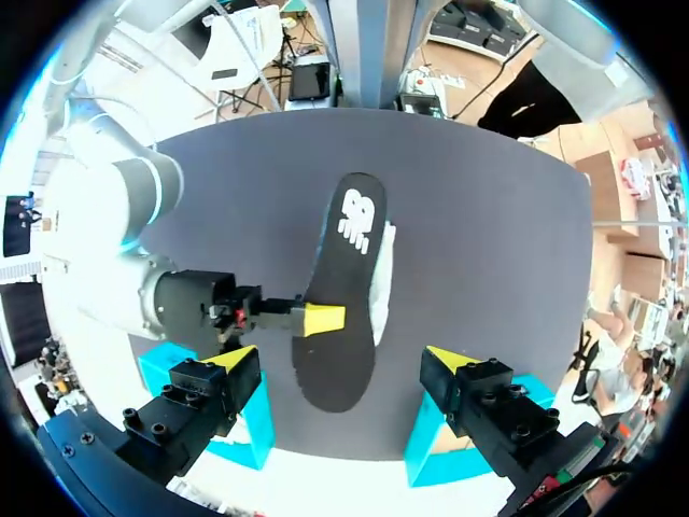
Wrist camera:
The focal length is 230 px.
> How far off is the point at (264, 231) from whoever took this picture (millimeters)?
478 mm
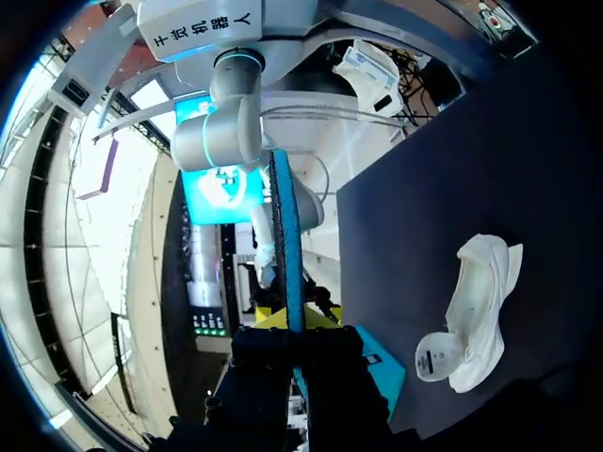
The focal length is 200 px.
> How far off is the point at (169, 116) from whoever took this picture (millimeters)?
2349 mm
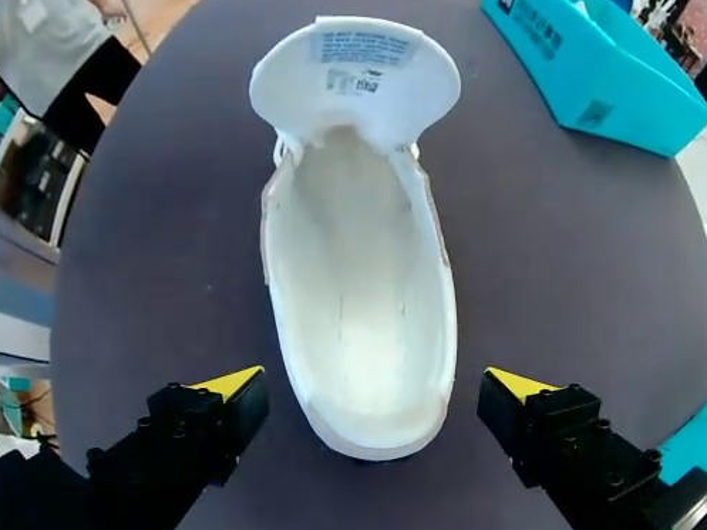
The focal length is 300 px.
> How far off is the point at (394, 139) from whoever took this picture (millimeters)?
138 mm
